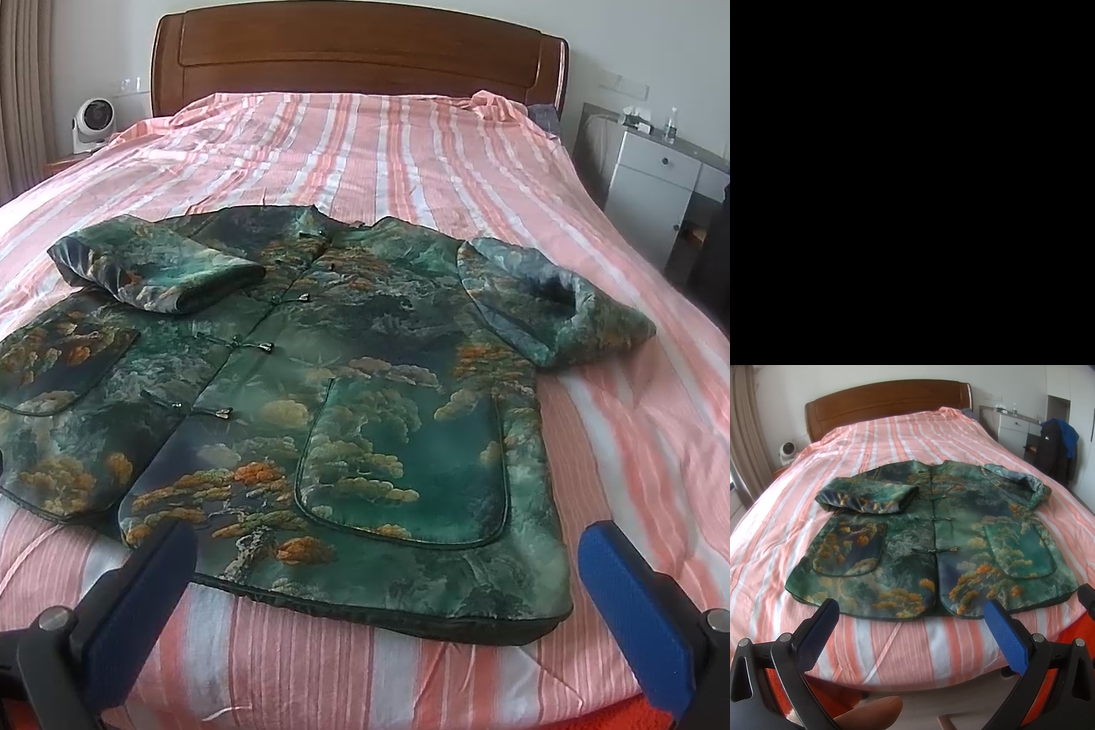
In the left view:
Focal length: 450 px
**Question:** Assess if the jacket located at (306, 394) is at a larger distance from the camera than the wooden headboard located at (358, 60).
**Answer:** no

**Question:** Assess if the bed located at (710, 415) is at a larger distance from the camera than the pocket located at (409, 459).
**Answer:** yes

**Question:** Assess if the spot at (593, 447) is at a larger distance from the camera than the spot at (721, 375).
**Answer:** no

